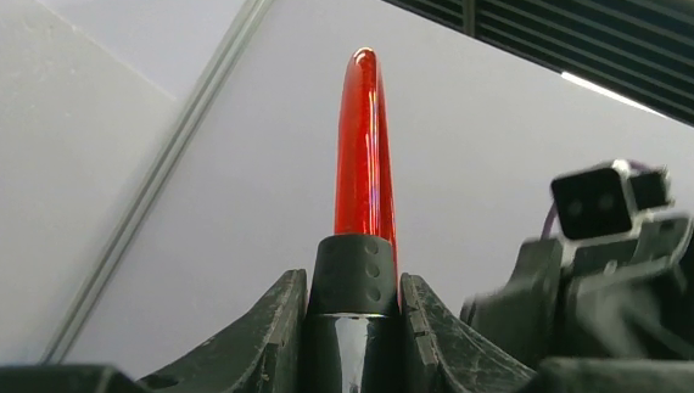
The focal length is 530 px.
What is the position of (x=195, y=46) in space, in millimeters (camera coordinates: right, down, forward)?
(-266, -263, 943)

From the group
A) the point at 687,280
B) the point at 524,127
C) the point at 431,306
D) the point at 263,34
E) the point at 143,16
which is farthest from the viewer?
the point at 263,34

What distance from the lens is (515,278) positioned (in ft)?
0.868

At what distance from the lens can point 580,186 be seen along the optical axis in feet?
0.996

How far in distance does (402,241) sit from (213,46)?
0.501 meters

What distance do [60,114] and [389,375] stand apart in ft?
2.573

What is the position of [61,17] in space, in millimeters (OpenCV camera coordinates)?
(-373, -233, 702)

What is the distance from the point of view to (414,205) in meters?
0.886

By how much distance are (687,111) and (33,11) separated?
10.829 feet

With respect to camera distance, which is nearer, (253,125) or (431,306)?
(431,306)

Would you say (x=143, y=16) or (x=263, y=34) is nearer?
(x=143, y=16)

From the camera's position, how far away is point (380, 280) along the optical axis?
0.129 m

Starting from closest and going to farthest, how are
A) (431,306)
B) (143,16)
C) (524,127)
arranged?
(431,306) < (143,16) < (524,127)

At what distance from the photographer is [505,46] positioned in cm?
337.1

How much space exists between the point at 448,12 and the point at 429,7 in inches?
6.30

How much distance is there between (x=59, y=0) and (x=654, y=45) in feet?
8.985

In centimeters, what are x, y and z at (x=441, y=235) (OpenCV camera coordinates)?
(15.7, 6.5, 86.5)

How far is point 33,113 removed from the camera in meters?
0.723

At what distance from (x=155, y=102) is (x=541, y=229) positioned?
679 mm

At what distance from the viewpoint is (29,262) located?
824mm

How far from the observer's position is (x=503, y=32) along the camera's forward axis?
3.235m

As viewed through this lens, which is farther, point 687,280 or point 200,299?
point 200,299

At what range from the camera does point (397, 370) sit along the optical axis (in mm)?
120
